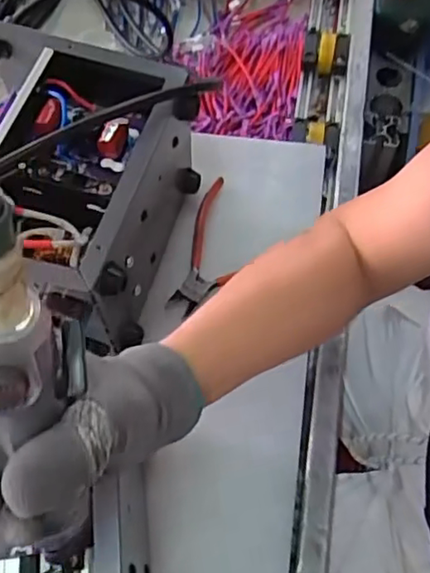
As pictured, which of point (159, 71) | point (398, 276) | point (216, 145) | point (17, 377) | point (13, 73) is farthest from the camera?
point (216, 145)

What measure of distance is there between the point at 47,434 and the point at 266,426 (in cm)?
30.3

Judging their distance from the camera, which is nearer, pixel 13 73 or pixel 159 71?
pixel 159 71

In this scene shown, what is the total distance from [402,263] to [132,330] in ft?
0.769

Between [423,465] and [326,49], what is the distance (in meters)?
0.474

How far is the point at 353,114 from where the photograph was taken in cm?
66.4

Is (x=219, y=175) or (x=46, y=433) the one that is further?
(x=219, y=175)

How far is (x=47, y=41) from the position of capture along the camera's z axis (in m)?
0.507

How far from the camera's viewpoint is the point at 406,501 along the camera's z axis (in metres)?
0.552

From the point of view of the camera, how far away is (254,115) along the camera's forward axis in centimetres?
71.4

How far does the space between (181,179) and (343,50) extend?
0.284m

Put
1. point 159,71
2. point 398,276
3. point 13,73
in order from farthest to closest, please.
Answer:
point 13,73 → point 159,71 → point 398,276

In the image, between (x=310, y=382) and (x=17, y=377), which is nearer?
(x=17, y=377)

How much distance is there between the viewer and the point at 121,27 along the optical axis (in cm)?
82.0

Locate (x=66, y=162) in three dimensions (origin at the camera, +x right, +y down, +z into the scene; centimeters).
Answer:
(-11.7, -9.8, 49.2)

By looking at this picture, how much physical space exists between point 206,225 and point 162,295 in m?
0.095

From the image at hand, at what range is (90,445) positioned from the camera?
242mm

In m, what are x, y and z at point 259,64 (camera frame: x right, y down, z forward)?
(0.056, -0.276, 0.768)

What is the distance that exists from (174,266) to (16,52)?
0.765 ft

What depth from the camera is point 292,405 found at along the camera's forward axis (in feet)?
1.723

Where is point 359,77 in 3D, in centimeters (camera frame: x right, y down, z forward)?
(16.0, -23.0, 67.9)

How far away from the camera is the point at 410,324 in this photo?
2.126 feet

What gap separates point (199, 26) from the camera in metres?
0.810
